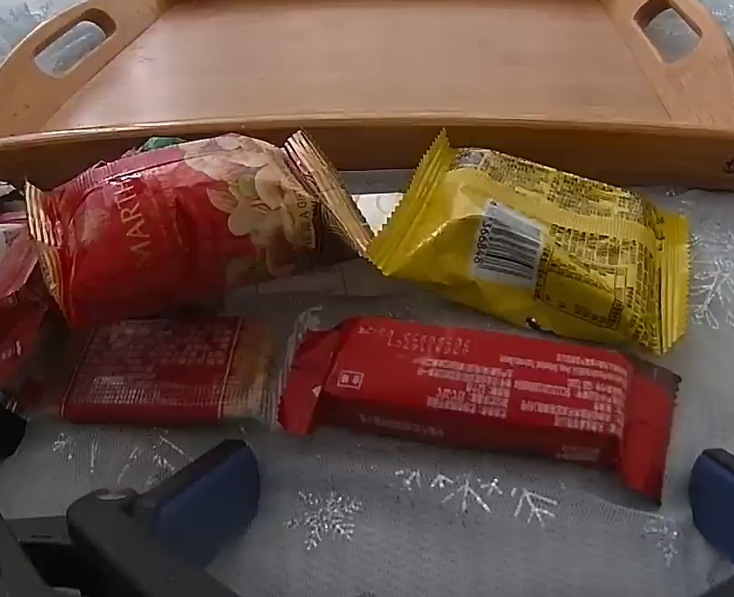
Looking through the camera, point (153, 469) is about 0.147 metres away.
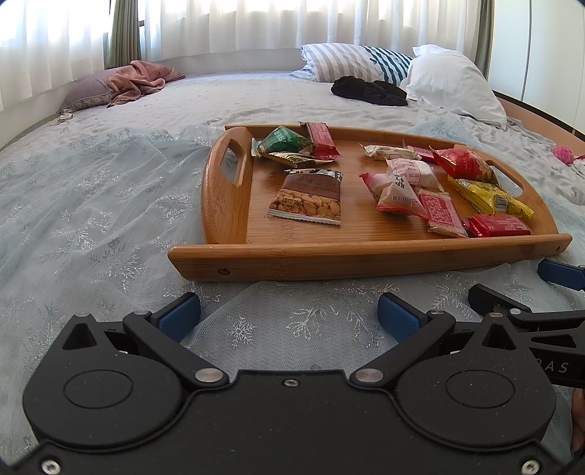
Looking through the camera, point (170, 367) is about 0.062 metres away.
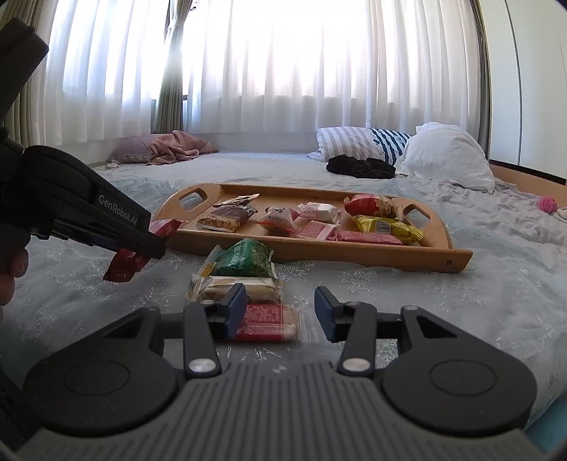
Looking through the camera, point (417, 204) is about 0.362 metres away.
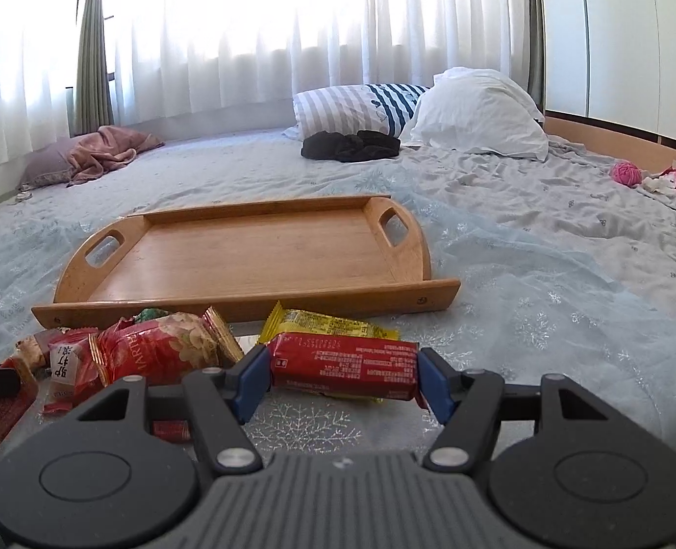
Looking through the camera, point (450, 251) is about 0.352 metres away.
